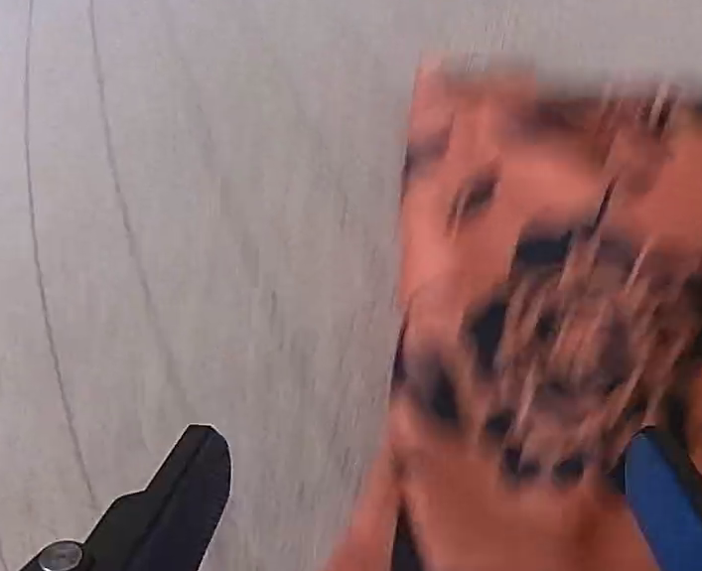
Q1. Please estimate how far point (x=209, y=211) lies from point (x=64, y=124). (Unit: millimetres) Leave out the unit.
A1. 90

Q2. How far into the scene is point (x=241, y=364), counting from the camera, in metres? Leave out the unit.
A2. 0.188

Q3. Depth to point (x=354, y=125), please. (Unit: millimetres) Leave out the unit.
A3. 239

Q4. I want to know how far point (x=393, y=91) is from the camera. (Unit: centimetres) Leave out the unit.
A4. 25.0

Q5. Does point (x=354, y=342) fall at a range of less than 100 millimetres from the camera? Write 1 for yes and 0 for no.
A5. 0

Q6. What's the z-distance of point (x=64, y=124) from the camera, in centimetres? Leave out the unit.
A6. 24.1

